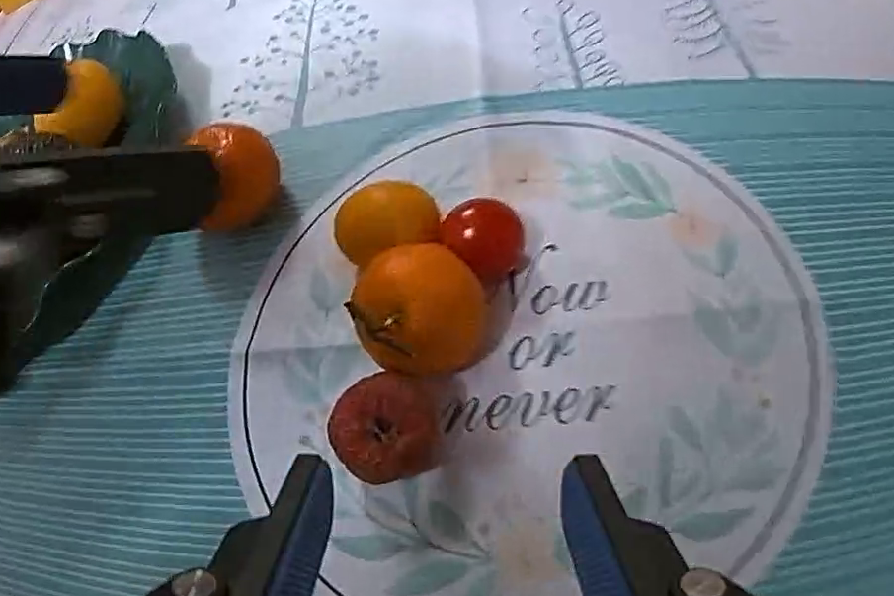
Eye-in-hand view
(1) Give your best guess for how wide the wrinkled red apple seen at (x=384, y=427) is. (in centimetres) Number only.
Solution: 3.2
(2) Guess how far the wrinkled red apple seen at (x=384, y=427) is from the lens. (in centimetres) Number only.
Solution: 16.1
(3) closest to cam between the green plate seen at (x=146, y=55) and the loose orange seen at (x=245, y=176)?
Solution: loose orange
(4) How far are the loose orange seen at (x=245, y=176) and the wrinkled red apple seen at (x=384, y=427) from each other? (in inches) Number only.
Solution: 4.4
